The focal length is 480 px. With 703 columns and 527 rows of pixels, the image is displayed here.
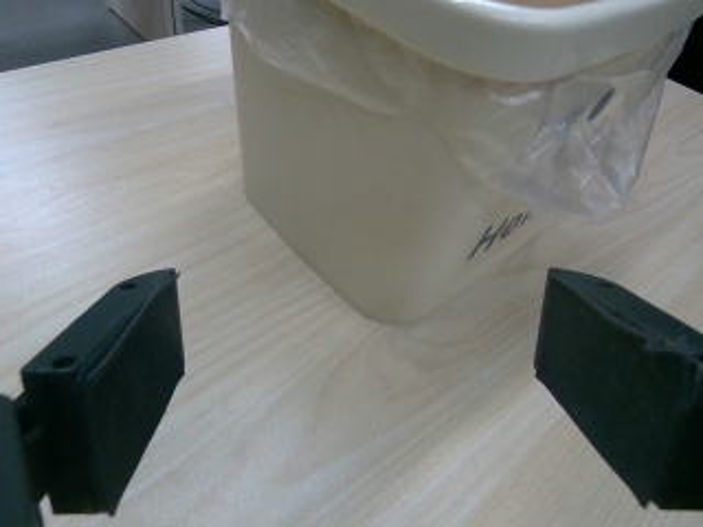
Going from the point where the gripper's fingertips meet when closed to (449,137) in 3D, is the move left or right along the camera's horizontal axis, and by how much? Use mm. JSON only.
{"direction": "right", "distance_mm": 27}

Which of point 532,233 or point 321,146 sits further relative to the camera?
point 532,233

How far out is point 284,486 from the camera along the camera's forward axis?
0.18 metres

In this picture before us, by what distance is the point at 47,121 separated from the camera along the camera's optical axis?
0.30 meters

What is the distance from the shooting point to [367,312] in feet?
0.77

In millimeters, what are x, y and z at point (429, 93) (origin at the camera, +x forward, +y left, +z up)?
(142, -23, 50)

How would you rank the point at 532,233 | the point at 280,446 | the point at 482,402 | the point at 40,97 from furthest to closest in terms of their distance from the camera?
the point at 40,97, the point at 532,233, the point at 482,402, the point at 280,446

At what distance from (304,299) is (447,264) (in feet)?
0.24

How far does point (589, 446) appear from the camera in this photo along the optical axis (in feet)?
0.69

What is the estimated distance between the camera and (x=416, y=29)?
0.428ft

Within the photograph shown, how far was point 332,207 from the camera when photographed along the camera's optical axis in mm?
212

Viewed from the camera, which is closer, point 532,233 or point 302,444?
point 302,444

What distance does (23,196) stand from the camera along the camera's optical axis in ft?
0.84

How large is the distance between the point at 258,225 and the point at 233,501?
0.15 metres

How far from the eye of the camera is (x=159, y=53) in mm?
384

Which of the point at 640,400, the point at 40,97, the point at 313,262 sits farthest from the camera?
the point at 40,97

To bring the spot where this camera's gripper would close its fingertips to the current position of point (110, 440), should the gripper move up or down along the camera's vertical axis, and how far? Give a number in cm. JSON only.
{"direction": "down", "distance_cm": 1.8}

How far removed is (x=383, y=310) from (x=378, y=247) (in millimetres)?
39

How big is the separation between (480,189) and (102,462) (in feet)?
0.48

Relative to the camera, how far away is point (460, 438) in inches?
8.03

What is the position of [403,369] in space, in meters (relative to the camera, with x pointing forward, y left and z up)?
(0.221, -0.023, -0.049)

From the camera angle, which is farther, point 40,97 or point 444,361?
point 40,97

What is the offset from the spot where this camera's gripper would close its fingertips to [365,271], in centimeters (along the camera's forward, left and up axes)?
(10.5, -0.3, 0.4)

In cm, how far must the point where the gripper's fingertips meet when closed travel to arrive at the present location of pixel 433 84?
6.8

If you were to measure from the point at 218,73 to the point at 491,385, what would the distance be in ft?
1.01

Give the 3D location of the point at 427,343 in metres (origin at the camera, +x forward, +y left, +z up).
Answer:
(0.233, -0.036, -0.039)

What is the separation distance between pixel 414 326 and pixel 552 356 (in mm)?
146
